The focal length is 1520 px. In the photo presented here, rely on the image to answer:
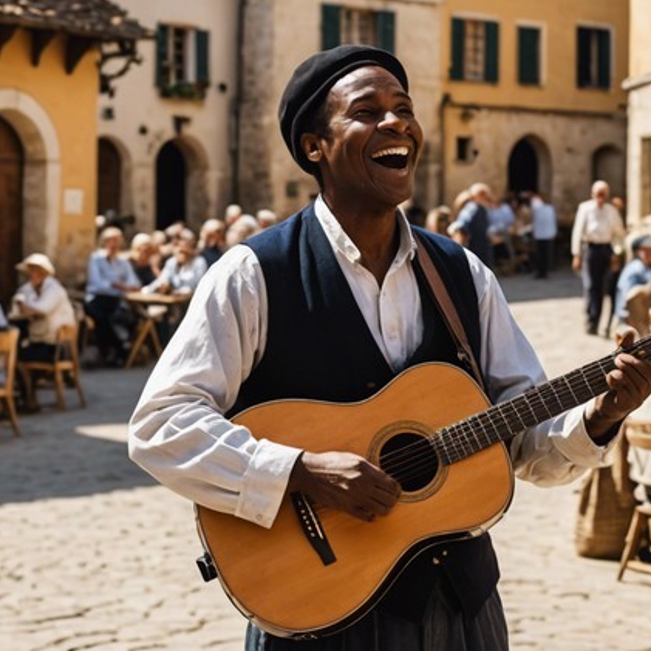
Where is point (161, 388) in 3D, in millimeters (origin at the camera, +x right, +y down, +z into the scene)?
(-314, 121, 2903)

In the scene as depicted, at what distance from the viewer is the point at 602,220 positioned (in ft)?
68.2

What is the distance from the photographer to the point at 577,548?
9135mm

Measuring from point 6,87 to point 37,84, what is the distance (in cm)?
55

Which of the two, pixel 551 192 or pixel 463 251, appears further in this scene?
pixel 551 192

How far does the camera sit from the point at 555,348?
20092 millimetres

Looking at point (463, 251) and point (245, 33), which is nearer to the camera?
point (463, 251)

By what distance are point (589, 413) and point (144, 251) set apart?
18258mm

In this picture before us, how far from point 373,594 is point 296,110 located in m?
0.98

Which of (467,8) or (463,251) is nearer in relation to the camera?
(463,251)

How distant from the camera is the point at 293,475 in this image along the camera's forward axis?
285 centimetres

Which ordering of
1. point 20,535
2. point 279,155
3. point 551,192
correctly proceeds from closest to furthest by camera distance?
point 20,535 → point 279,155 → point 551,192

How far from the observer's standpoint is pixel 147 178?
32726 millimetres

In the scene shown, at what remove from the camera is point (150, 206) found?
32.8 meters

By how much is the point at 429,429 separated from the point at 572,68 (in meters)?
39.4

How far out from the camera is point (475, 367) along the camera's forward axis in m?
3.14

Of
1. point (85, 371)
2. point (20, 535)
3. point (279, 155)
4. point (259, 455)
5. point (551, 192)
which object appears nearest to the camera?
point (259, 455)

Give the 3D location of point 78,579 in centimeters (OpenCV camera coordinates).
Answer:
(-137, 140, 837)

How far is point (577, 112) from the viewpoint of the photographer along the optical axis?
41183 mm

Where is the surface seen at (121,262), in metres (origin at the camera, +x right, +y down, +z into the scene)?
(-2.64, -0.82, 19.65)

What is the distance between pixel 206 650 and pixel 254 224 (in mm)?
13940

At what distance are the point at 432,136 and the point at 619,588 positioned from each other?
30188mm

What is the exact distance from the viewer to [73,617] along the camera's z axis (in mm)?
7471
